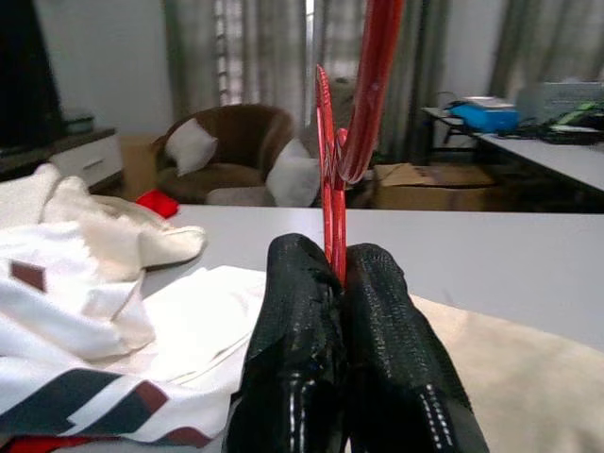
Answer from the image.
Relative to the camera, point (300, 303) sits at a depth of 6.4 cm.
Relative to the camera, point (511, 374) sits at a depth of 27.0 cm.
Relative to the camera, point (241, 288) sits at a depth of 42.3 cm.
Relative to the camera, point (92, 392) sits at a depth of 21.3 cm.
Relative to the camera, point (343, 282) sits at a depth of 8.3 cm.
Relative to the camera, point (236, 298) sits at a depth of 40.5 cm.
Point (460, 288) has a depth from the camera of 42.5 cm.
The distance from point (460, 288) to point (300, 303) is 40.6 cm.
